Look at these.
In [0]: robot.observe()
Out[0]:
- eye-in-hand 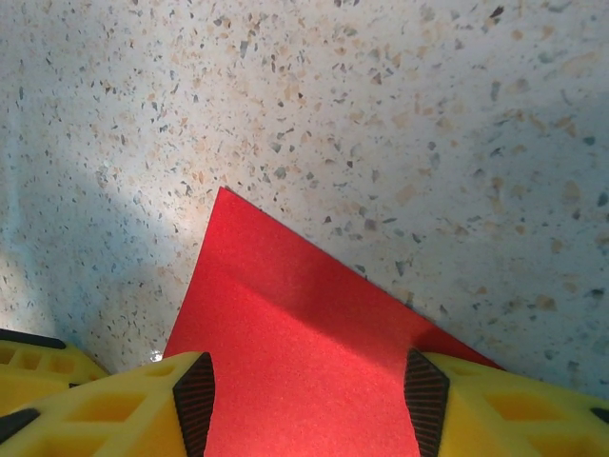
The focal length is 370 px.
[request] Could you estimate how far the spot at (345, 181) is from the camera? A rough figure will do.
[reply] The depth is 0.09 m.
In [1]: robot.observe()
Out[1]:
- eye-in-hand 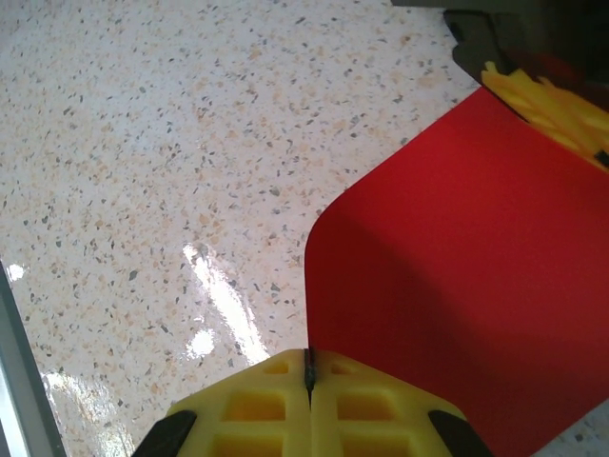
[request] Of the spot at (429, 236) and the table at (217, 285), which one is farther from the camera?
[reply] The table at (217, 285).
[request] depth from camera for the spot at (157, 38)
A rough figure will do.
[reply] About 0.18 m.
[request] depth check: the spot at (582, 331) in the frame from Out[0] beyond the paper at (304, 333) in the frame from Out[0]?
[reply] no
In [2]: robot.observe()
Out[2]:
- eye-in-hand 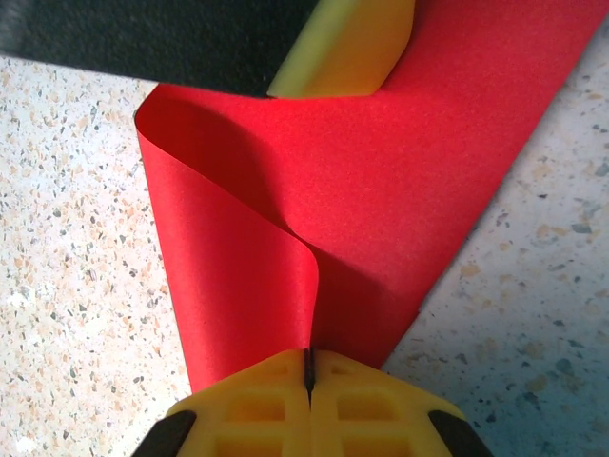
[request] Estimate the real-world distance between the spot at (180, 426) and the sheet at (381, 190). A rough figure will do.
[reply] The distance is about 0.06 m.
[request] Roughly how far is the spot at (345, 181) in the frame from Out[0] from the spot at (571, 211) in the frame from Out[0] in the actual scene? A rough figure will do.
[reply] I get 0.05 m.
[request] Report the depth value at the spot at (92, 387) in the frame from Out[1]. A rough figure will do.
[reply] Somewhere near 0.16 m.
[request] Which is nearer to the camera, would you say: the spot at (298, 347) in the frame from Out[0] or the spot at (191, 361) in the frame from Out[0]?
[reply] Closer: the spot at (191, 361) in the frame from Out[0]
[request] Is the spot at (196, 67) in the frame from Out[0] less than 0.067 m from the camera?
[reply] no
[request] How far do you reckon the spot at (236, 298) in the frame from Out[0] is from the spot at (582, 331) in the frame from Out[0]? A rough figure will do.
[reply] Around 0.09 m.
